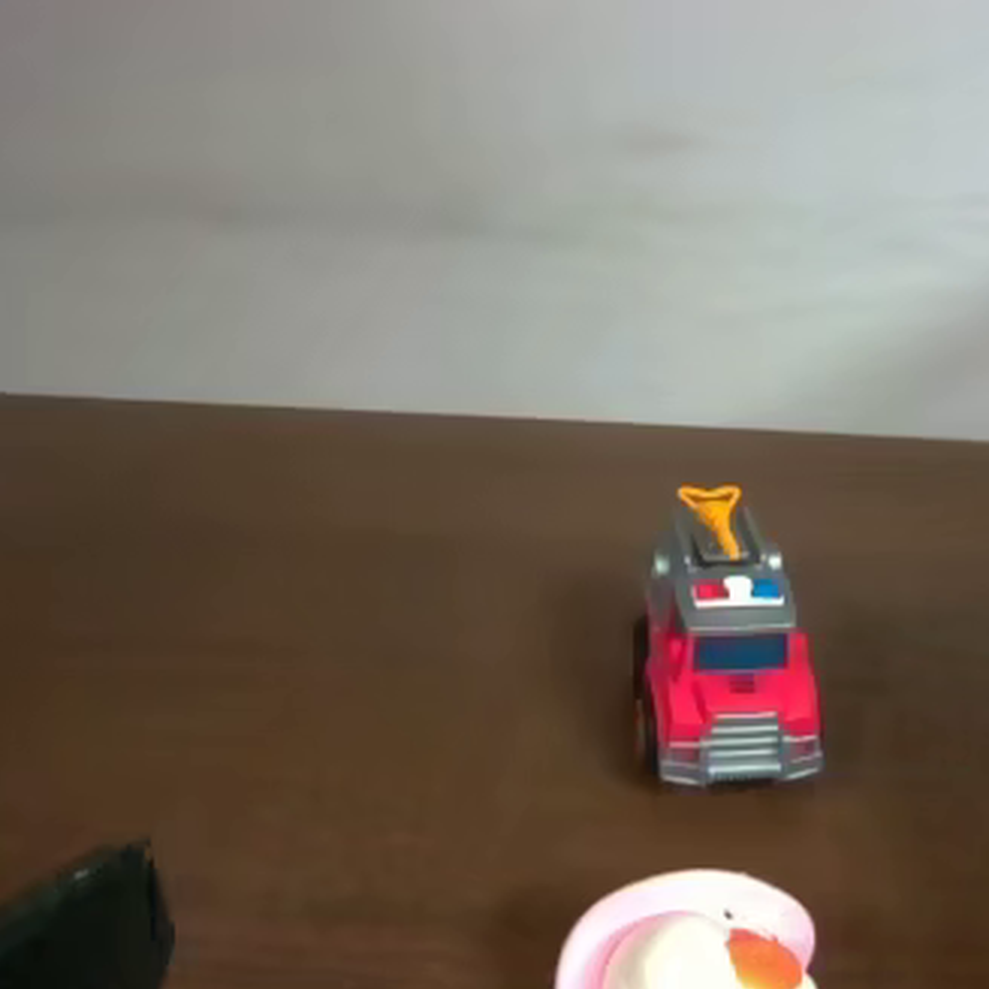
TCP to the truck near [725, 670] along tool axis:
21.1cm
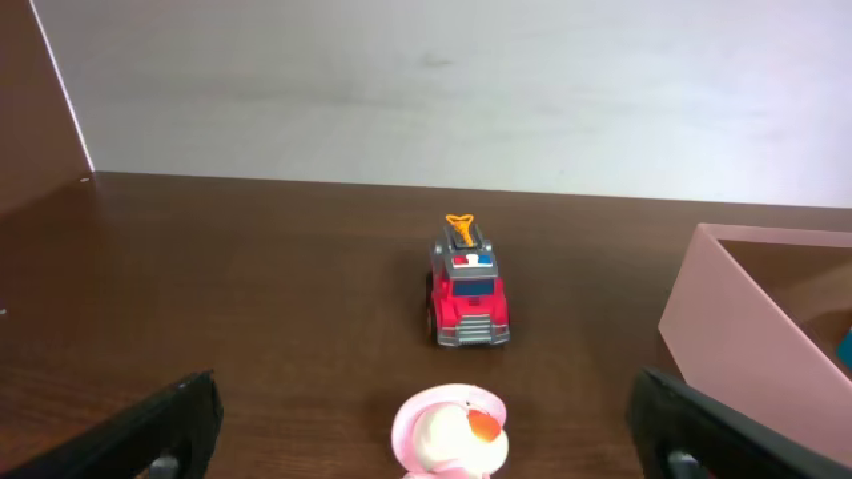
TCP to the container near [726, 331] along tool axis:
14.8cm
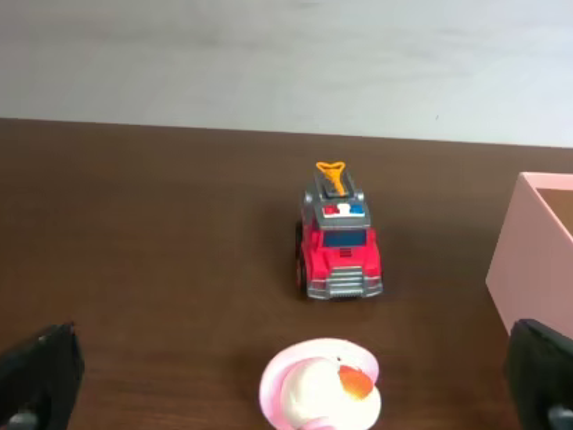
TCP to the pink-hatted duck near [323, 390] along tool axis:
8.8cm
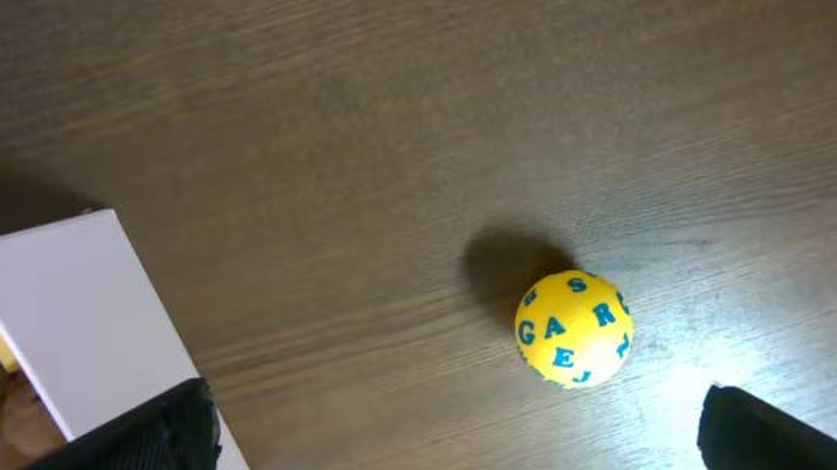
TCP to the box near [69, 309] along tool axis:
11.9cm
